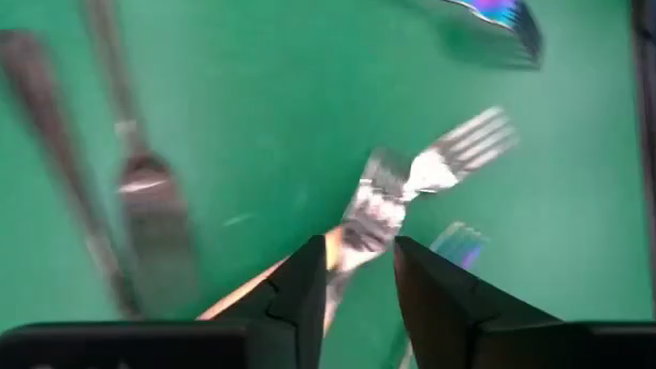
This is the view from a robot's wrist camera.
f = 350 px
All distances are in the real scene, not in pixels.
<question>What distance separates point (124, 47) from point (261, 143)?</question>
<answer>roughly 6.9 cm</answer>
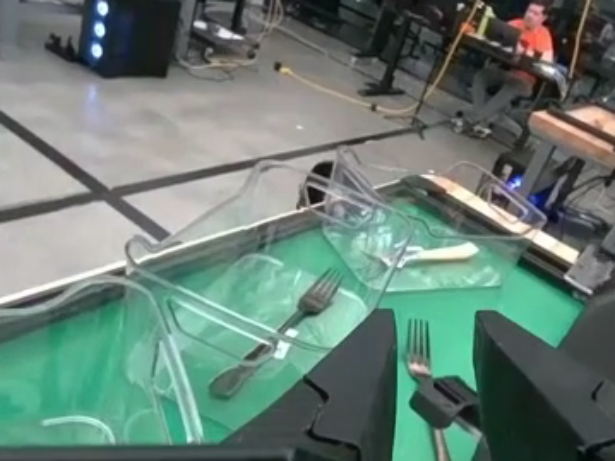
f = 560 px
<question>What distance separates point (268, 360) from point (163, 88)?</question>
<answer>roughly 309.6 cm</answer>
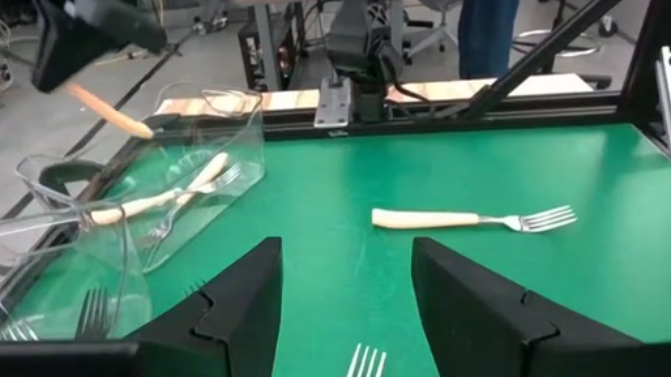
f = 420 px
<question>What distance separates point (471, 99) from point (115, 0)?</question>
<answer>roughly 46.6 cm</answer>
